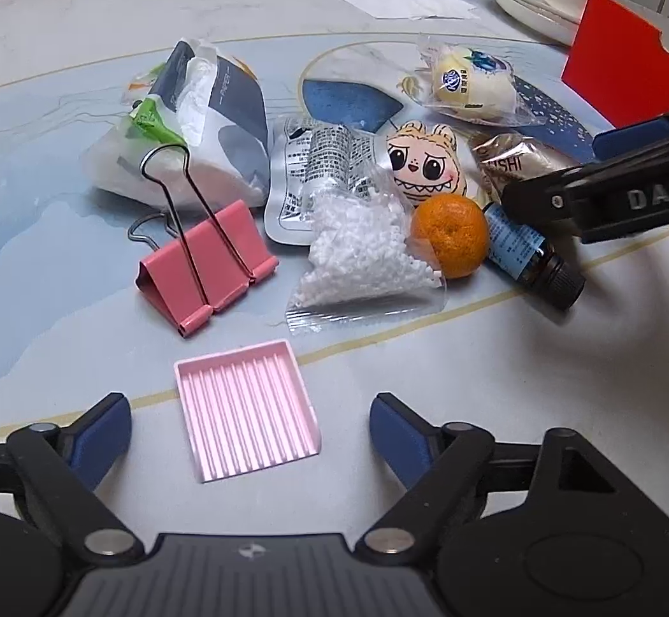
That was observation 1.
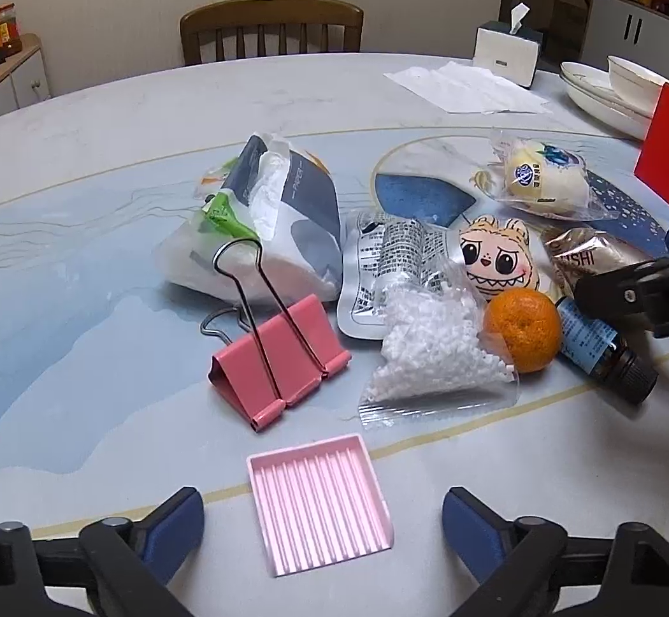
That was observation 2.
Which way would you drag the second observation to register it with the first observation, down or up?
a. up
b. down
a
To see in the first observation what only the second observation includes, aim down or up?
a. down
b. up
b
